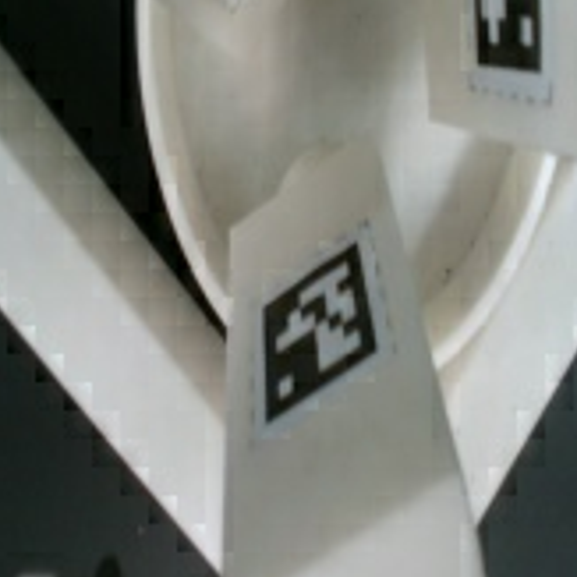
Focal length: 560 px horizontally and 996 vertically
1. How far is the spot at pixel x=136, y=398 from where the picture was taken? No need to be exact.
around 142 millimetres
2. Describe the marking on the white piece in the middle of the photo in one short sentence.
It has a black square marker with a blocky white pattern inside.
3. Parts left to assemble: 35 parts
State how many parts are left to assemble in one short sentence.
There are 35 parts left to assemble.
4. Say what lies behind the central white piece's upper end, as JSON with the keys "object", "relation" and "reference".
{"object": "round white rimmed piece", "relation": "behind", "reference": "upper end of the central white piece"}
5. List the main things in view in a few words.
Round white rimmed piece, white bars, tagged white pieces, dark background
6. closest to cam between the round white seat disc seen at x=277, y=125 and the white leg seen at x=330, y=461?
the white leg
